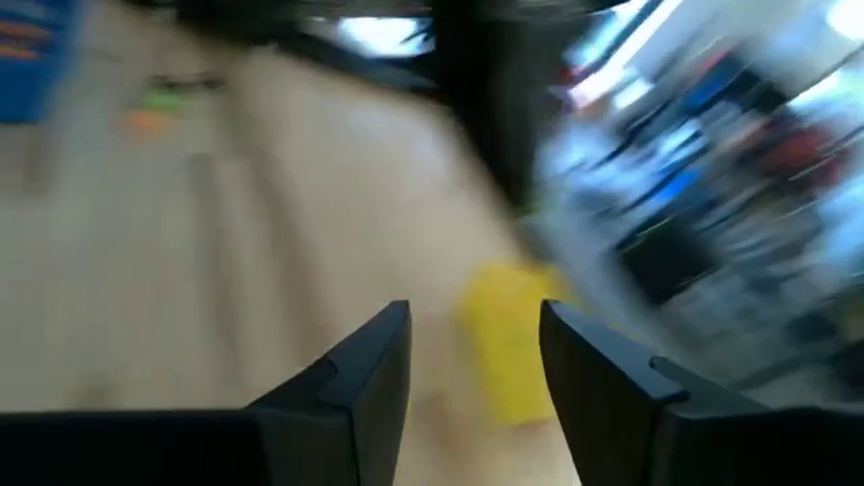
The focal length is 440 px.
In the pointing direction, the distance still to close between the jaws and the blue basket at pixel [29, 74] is 19.7 cm.
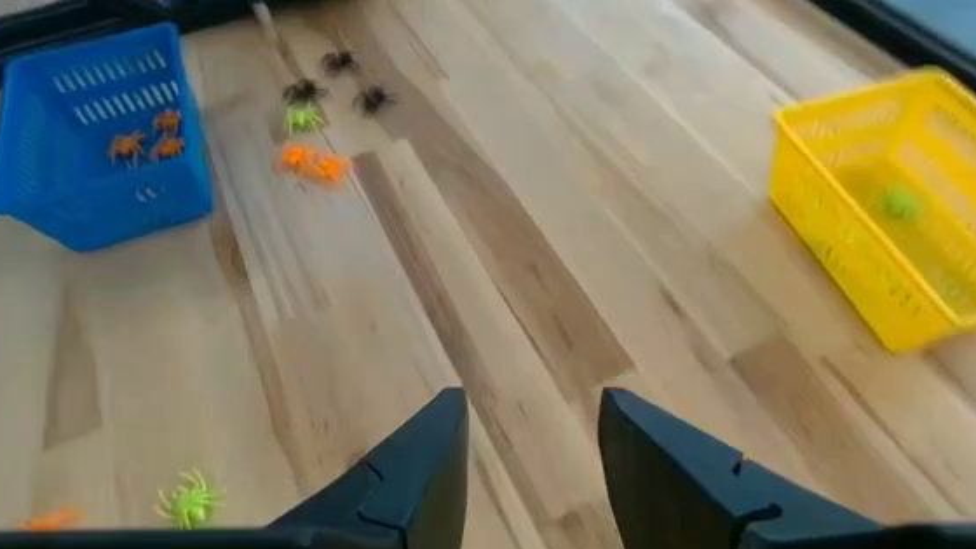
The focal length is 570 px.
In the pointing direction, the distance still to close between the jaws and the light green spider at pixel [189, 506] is 12.7 cm.
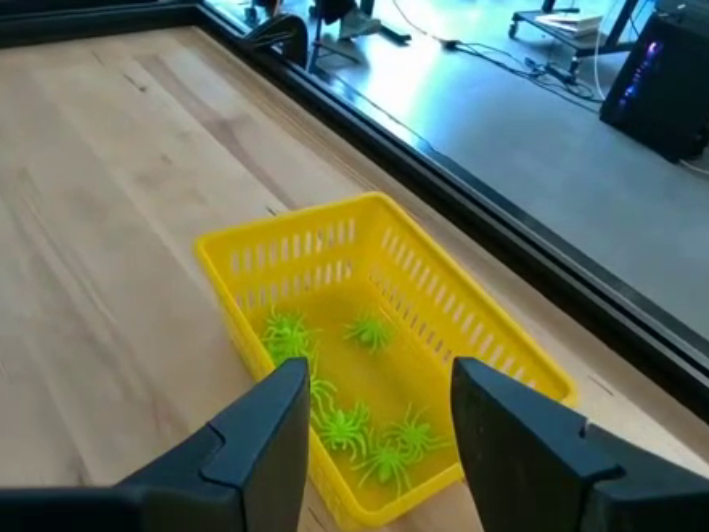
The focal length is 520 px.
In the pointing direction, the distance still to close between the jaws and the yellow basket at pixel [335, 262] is 19.3 cm.
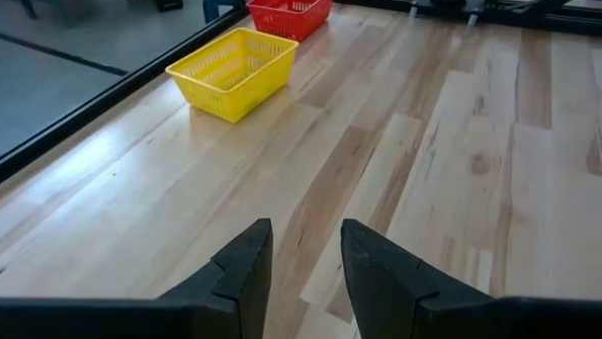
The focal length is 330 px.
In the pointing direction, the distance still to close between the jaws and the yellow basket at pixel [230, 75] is 43.0 cm.
